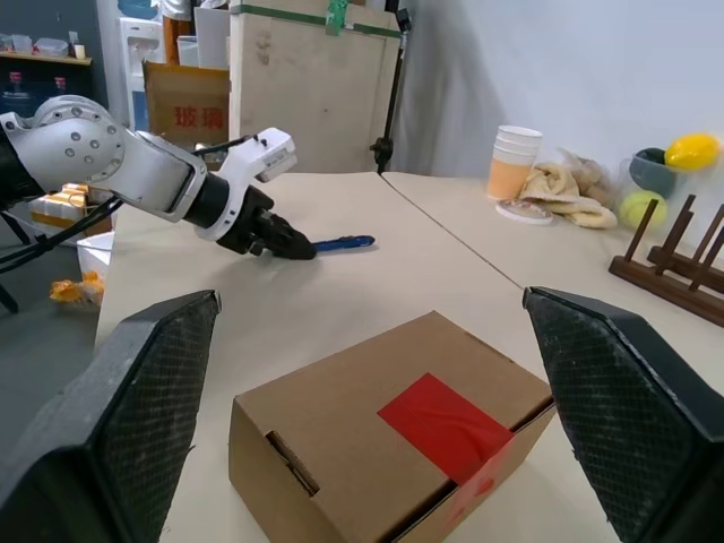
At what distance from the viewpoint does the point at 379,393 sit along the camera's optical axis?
227 millimetres

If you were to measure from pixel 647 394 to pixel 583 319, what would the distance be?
19 millimetres

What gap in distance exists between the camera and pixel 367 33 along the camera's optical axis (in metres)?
1.125

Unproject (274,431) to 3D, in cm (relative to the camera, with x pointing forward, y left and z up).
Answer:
(19.8, 3.6, -7.4)

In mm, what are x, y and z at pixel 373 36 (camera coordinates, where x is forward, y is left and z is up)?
(1135, -47, 581)

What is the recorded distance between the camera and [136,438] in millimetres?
63

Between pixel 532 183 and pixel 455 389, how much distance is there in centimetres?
61.0

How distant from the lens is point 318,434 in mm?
199

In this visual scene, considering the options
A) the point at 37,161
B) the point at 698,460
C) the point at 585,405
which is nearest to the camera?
the point at 698,460

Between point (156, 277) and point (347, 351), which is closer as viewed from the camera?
point (347, 351)

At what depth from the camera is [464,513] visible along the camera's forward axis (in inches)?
8.60

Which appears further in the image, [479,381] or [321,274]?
[321,274]

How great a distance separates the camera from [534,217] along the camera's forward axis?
69.0cm

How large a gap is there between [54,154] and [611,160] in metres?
0.847

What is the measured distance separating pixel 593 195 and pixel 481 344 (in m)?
0.601

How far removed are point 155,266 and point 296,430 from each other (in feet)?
0.927

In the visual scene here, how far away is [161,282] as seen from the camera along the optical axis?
1.301ft

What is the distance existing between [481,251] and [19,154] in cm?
46.4

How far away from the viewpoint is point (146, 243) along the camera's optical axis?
0.456m

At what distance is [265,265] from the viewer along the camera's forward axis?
45.1 cm

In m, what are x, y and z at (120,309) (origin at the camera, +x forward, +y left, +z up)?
(0.352, 0.186, -0.035)

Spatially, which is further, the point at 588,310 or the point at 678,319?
the point at 678,319

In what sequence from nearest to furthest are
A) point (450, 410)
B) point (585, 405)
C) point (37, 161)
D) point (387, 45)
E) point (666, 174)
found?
point (585, 405)
point (450, 410)
point (37, 161)
point (666, 174)
point (387, 45)
